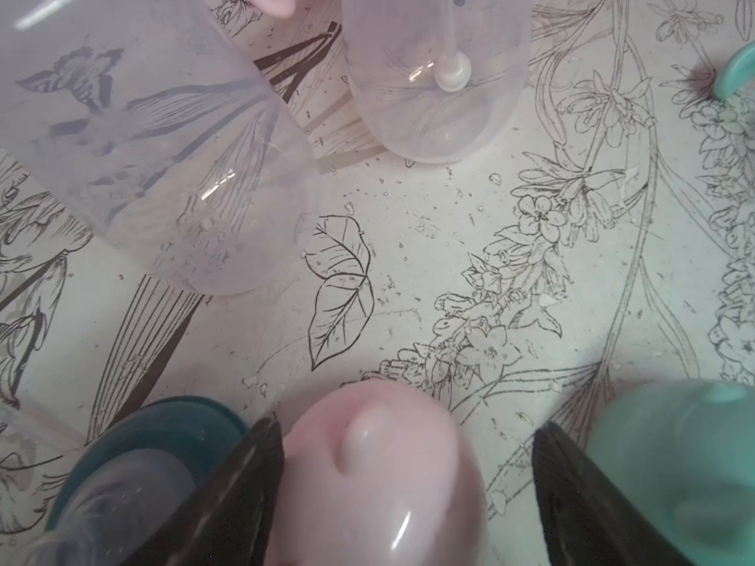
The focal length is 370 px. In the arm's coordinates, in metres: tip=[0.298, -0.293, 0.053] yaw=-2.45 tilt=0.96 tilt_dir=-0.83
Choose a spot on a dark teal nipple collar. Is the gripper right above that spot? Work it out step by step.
Dark teal nipple collar: at (152, 440)
Going straight down, the gripper lands at: (410, 441)
Offset right in the image ≈ -0.085 m
Offset up in the image ≈ 0.001 m
Image right, in the arm's axes = (cos(yaw), sin(yaw)) = (cos(-2.45), sin(-2.45)) = (-0.770, -0.638)
Image up, in the arm's axes = (-sin(yaw), cos(yaw)) = (0.638, -0.770)
Move = offset right * image right + offset up * image up = -0.085 * (-0.770, -0.638) + 0.001 * (0.638, -0.770) = (0.066, 0.053) m
New position = tip + move = (0.298, -0.293) + (0.066, 0.053) = (0.364, -0.240) m
Length of the move = sqrt(0.066^2 + 0.053^2) = 0.085 m
Lined up (within 0.02 m)? 0.085 >= 0.02, so no
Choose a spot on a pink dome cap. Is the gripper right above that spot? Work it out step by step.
Pink dome cap: at (380, 485)
Going straight down, the gripper lands at: (410, 441)
Offset right in the image ≈ -0.006 m
Offset up in the image ≈ -0.009 m
Image right, in the arm's axes = (cos(yaw), sin(yaw)) = (cos(-2.45), sin(-2.45)) = (-0.770, -0.638)
Image up, in the arm's axes = (-sin(yaw), cos(yaw)) = (0.638, -0.770)
Move = offset right * image right + offset up * image up = -0.006 * (-0.770, -0.638) + (-0.009) * (0.638, -0.770) = (-0.001, 0.011) m
New position = tip + move = (0.298, -0.293) + (-0.001, 0.011) = (0.297, -0.282) m
Length of the move = sqrt((-0.001)^2 + 0.011^2) = 0.011 m
Lined up (within 0.02 m)? 0.011 < 0.02, so yes
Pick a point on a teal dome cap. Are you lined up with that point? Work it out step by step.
Teal dome cap: at (727, 479)
Going straight down, the gripper lands at: (410, 441)
Offset right in the image ≈ 0.074 m
Offset up in the image ≈ -0.008 m
Image right, in the arm's axes = (cos(yaw), sin(yaw)) = (cos(-2.45), sin(-2.45)) = (-0.770, -0.638)
Image up, in the arm's axes = (-sin(yaw), cos(yaw)) = (0.638, -0.770)
Move = offset right * image right + offset up * image up = 0.074 * (-0.770, -0.638) + (-0.008) * (0.638, -0.770) = (-0.062, -0.041) m
New position = tip + move = (0.298, -0.293) + (-0.062, -0.041) = (0.236, -0.334) m
Length of the move = sqrt((-0.062)^2 + (-0.041)^2) = 0.074 m
Lined up (within 0.02 m)? 0.074 >= 0.02, so no
